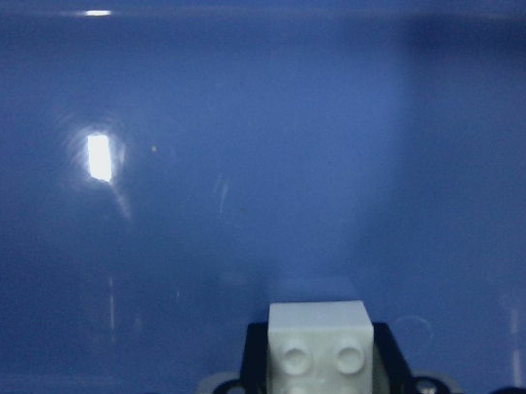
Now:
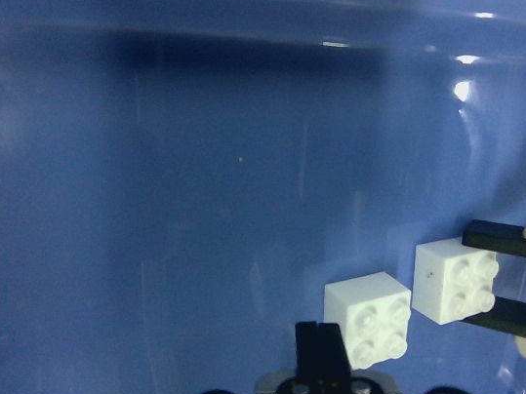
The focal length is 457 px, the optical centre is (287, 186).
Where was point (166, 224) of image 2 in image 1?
[73, 223]
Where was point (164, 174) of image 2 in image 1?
[67, 166]
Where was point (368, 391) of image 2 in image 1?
on the gripper
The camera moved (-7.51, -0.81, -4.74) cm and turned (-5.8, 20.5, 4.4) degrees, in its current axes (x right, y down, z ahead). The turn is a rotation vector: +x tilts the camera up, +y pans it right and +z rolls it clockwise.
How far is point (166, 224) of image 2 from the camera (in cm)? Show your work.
In image 1: (73, 223)
Lens distortion: small
Corrected for the turn = (73, 223) rotated by (5.8, -20.5, -4.4) degrees = (-174, 209)
Parallax in x = -174 - 166 = -340 px
Pixels from centre = -174 - 287 = -461 px
Depth = (focal length × move right - pixels from centre × move ahead) / parallax = (457 × (-7.51) - (-461) × (-4.74)) / (-340) = (-3432.07 - 2185.14) / (-340) = -5617.21 / (-340) = 16.5 cm
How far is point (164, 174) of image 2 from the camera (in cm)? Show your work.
In image 1: (67, 166)
Lens distortion: small
Corrected for the turn = (67, 166) rotated by (5.8, -20.5, -4.4) degrees = (-197, 136)
Parallax in x = -197 - 164 = -361 px
Pixels from centre = -197 - 287 = -484 px
Depth = (focal length × move right - pixels from centre × move ahead) / parallax = (457 × (-7.51) - (-484) × (-4.74)) / (-361) = (-3432.07 - 2294.16) / (-361) = -5726.23 / (-361) = 15.9 cm
